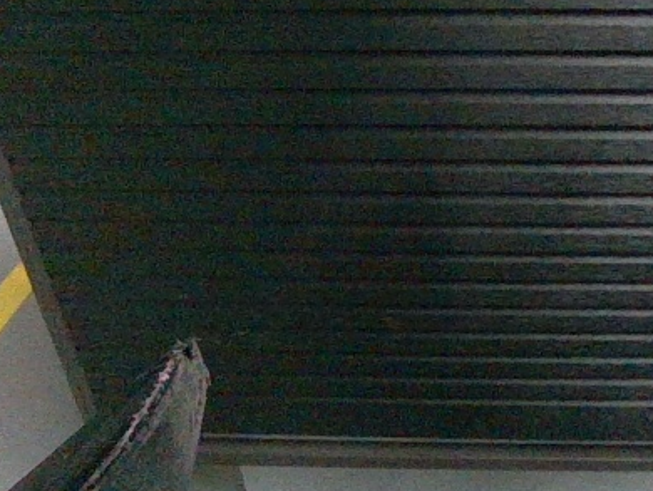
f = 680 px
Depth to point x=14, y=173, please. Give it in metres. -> approx. 0.440 m
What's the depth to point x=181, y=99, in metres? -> approx. 0.394 m
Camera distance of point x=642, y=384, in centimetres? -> approx. 47.0 cm
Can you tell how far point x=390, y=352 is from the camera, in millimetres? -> approx. 478 mm
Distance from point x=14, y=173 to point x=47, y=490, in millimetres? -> approx. 406 mm
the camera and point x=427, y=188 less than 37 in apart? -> yes
